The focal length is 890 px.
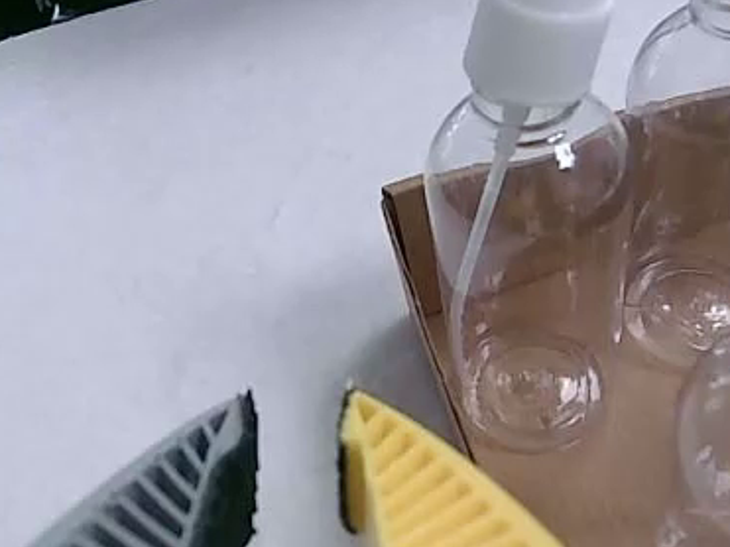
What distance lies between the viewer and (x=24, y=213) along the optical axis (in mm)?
323

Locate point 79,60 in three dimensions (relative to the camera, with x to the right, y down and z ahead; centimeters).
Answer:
(-12.4, -9.3, 38.0)

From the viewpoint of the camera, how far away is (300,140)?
0.323 meters

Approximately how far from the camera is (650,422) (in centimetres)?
23.1

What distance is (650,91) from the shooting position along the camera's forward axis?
0.182 meters

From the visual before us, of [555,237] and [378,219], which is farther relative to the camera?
[378,219]

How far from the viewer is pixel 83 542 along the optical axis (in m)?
0.101

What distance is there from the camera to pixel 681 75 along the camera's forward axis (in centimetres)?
17.5

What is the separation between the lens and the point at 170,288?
287 millimetres

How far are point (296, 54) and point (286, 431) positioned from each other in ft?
0.567

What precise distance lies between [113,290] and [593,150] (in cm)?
18.2

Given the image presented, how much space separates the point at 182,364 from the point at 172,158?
0.096 m

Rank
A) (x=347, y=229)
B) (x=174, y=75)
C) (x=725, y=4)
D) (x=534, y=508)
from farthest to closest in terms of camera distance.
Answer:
1. (x=174, y=75)
2. (x=347, y=229)
3. (x=534, y=508)
4. (x=725, y=4)

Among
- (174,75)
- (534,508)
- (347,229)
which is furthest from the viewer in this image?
(174,75)

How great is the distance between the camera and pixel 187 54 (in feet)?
1.212

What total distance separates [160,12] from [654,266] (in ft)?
0.827

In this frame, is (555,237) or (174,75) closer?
(555,237)

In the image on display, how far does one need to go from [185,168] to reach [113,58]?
0.086 metres

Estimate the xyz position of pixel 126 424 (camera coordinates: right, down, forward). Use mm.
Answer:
(-69, 44, 256)

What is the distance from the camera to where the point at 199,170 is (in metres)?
0.322

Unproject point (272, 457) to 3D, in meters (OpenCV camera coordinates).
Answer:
(-0.025, 0.050, 0.241)

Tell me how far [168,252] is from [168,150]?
0.172 ft
